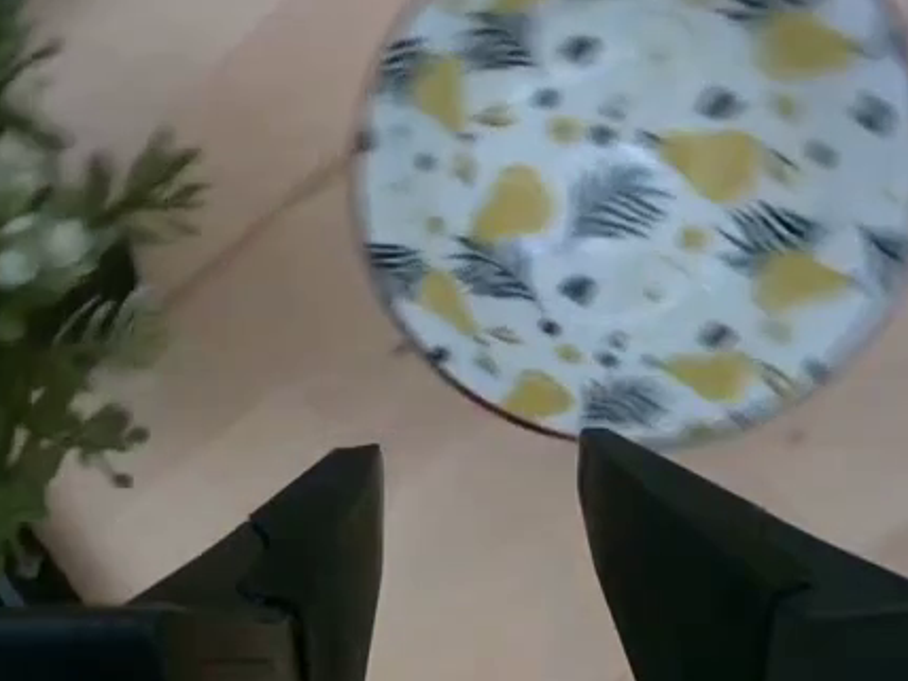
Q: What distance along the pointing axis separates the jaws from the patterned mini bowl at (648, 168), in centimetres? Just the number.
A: 10.0
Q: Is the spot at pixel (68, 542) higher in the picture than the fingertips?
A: no
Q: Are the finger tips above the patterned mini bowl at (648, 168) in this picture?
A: no
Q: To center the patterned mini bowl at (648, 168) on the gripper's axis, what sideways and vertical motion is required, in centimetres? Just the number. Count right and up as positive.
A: [5.6, 3.3]
